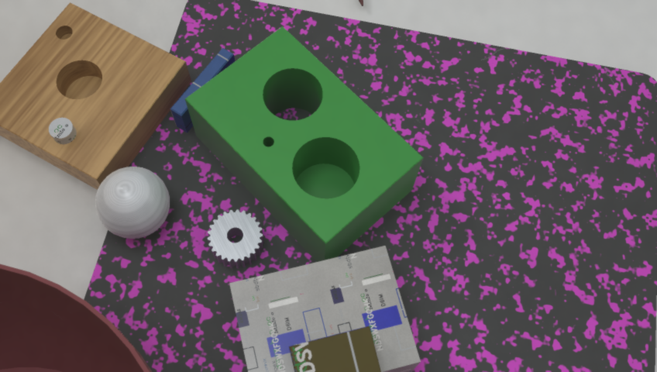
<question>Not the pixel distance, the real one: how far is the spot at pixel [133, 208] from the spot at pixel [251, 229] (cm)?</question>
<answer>6.9 centimetres</answer>
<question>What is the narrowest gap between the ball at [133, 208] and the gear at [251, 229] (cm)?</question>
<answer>2.6 centimetres</answer>
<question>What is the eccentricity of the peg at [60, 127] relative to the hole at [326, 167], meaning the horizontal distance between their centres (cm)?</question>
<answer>16.2 centimetres</answer>
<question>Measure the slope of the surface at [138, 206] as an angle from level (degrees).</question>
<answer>35°</answer>
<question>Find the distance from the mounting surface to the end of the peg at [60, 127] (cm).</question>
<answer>0.8 centimetres</answer>
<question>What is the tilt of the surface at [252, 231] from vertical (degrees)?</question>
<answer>90°</answer>
